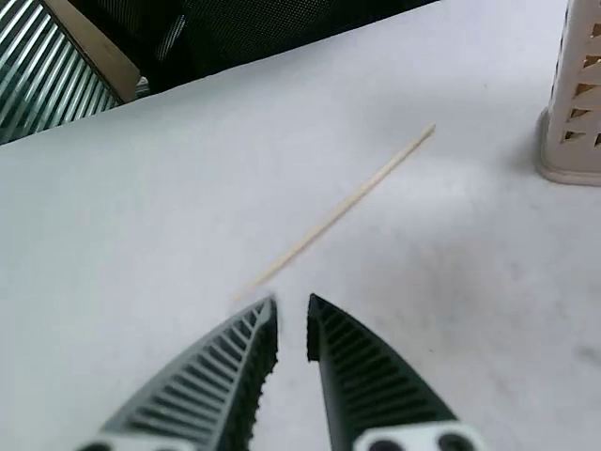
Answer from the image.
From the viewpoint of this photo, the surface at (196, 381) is 93 mm away.
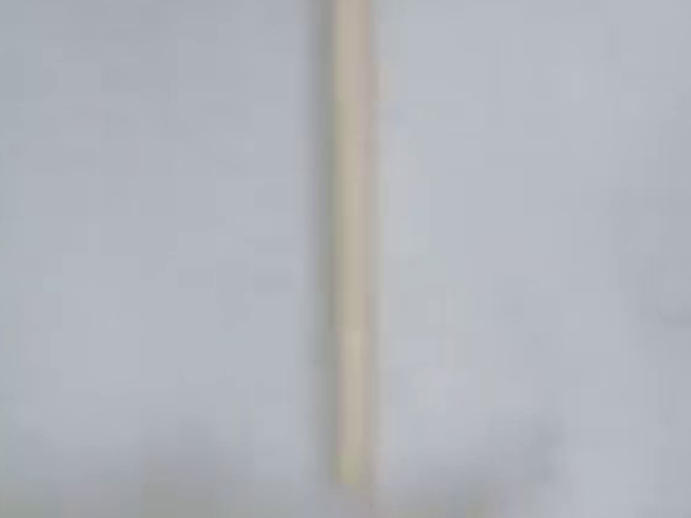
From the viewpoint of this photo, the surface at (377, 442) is 169 mm away.
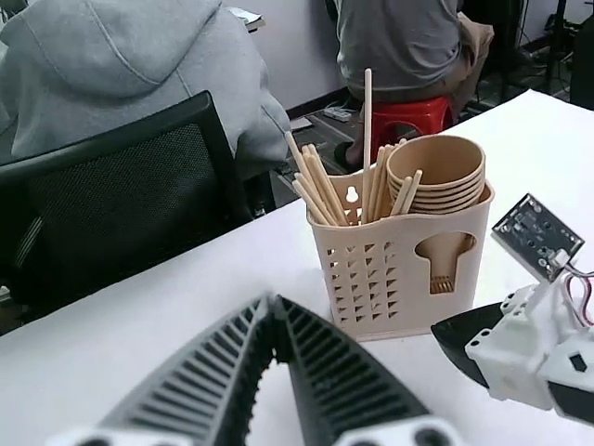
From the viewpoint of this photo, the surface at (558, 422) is 327 mm away.
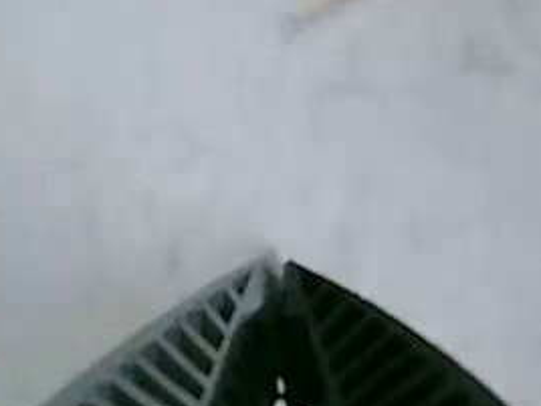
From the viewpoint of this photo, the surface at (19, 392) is 225 mm away.
